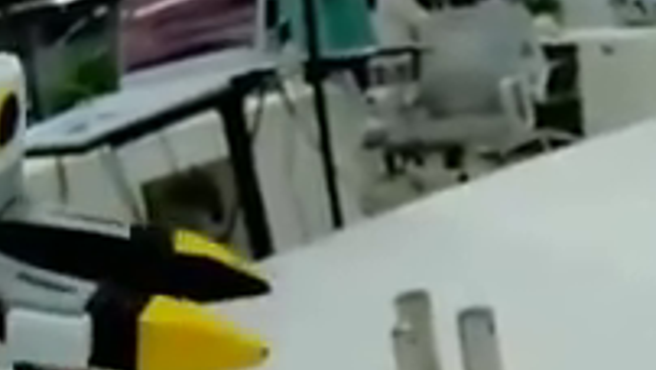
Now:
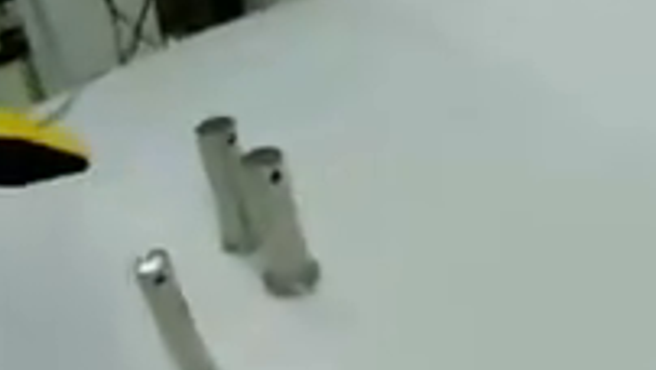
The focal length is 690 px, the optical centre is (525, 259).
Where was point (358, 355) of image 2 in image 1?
out of view
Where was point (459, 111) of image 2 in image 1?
[562, 290]
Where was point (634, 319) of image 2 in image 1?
out of view
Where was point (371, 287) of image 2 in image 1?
out of view
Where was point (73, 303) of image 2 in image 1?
out of view
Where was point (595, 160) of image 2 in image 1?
out of view
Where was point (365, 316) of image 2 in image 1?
out of view
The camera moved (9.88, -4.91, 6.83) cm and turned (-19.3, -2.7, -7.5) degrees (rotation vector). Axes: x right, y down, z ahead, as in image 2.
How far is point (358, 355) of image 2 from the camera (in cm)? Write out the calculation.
Same point in image 1: out of view, so can't triangulate
Depth ≈ 26.3 cm
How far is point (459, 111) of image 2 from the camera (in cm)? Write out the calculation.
Same point in image 1: (562, 290)
Lens distortion: small
Corrected for the turn = (562, 290) rotated by (19.3, 2.7, 7.5) degrees = (608, 59)
Disparity in x = 608 − 459 = 149 px
Pixels from centre = 608 − 525 = 83 px
Depth = (focal length × move right − pixels from centre × move ahead) ÷ disparity = (690 × 9.88 − 83 × 6.83) ÷ 149 = (6817.2 − 566.89) ÷ 149 = 6250.31 ÷ 149 = 41.9 cm
